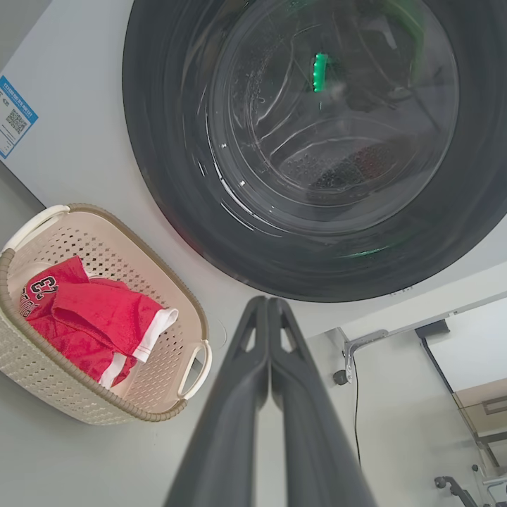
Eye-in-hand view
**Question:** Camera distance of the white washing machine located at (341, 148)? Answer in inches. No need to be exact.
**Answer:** About 19 in.

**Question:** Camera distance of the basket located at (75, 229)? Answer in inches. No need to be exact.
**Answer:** About 18 in.

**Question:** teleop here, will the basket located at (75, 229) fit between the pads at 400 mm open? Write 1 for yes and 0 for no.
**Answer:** 1

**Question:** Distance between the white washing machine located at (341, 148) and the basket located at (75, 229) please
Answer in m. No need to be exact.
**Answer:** About 0.38 m.

